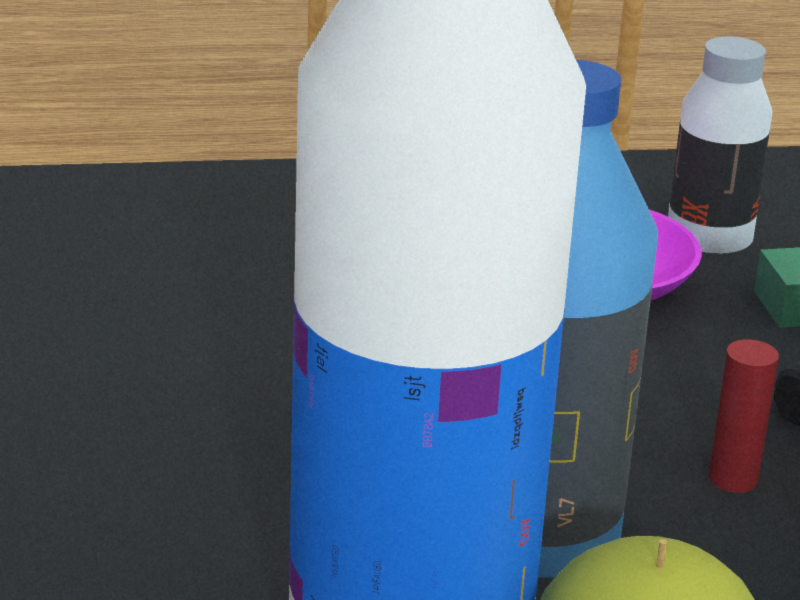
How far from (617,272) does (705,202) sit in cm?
30.5

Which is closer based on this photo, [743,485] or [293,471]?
[293,471]

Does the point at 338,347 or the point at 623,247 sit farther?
the point at 623,247

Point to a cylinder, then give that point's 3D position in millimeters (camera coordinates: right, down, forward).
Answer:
(743, 415), at (141, 47, 781)

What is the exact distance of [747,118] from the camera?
0.951 meters

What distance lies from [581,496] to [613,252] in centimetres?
10.4

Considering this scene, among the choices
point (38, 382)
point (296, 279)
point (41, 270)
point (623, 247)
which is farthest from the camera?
point (41, 270)

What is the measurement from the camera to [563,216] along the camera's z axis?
1.909 ft

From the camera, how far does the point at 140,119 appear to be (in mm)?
2918

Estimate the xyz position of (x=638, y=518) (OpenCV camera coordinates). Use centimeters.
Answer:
(9.8, 9.0, 78.1)

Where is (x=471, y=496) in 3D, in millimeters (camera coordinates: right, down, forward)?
(23, 63, 609)

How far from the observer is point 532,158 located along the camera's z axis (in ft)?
1.823

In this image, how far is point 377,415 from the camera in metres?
0.593

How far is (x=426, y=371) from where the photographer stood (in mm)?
582

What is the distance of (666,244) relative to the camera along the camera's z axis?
963 mm

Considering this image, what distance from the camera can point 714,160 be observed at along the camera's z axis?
0.961 m

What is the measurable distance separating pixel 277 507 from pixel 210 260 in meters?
0.212

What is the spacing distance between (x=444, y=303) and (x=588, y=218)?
12.3cm
